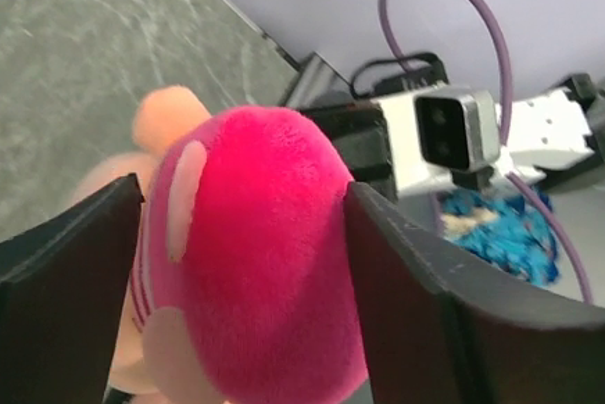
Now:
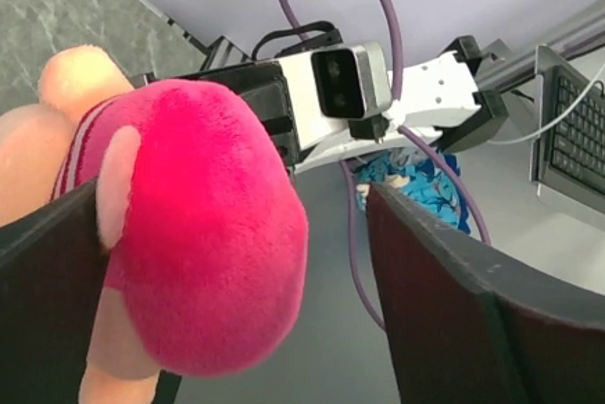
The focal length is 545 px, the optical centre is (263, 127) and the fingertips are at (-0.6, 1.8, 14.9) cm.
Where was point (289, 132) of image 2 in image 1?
[387, 179]
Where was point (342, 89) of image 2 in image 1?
[446, 138]
